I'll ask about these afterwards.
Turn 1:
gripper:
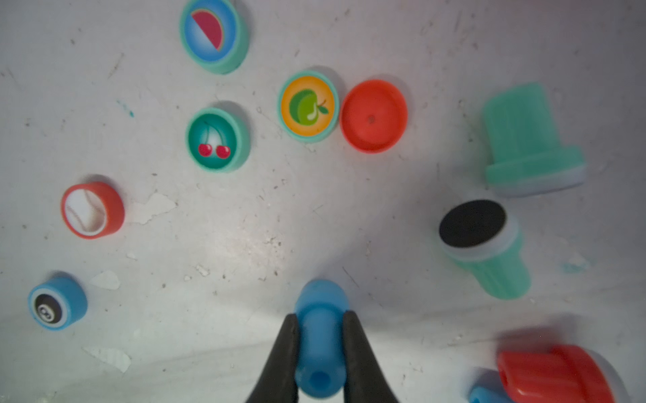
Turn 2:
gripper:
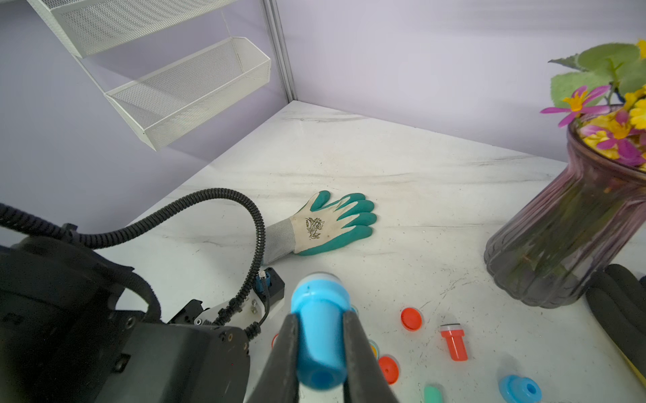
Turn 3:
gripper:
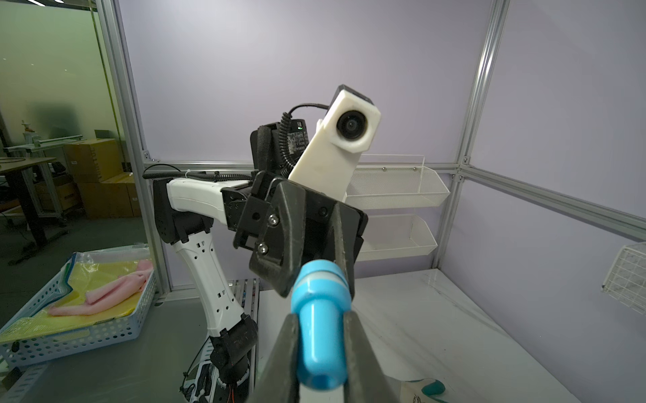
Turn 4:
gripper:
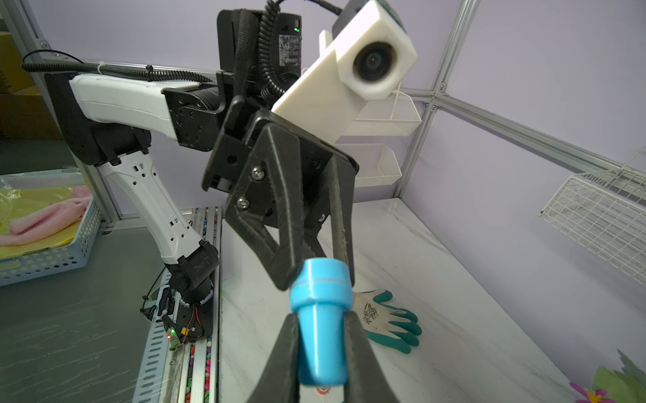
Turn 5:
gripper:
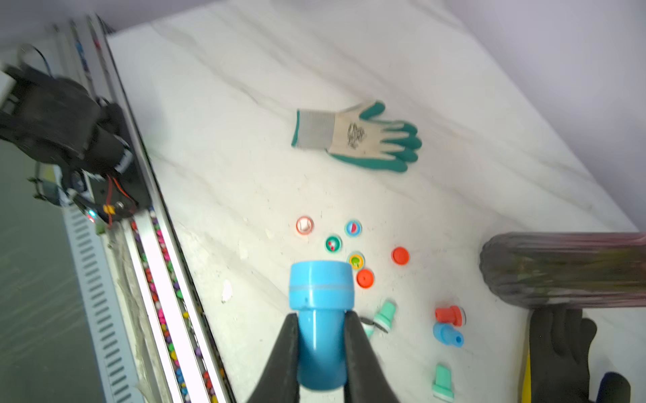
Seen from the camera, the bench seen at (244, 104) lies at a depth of 41.9cm.
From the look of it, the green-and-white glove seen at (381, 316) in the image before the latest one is 53.7cm from the camera.
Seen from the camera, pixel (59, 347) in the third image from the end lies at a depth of 52.3cm.
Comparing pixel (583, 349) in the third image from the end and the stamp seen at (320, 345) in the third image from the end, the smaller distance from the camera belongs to the stamp seen at (320, 345) in the third image from the end.
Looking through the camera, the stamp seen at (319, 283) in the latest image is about 8.2cm away.
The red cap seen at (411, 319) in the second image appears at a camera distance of 30.6cm.
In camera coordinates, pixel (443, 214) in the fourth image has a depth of 79.8cm.
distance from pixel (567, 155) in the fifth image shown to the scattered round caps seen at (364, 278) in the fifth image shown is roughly 46.1cm
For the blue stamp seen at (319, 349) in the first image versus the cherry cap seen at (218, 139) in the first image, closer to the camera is the blue stamp.
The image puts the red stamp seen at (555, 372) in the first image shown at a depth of 9.4cm.
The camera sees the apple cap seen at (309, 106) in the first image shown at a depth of 9.1cm.
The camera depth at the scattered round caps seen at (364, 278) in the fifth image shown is 34.7cm.
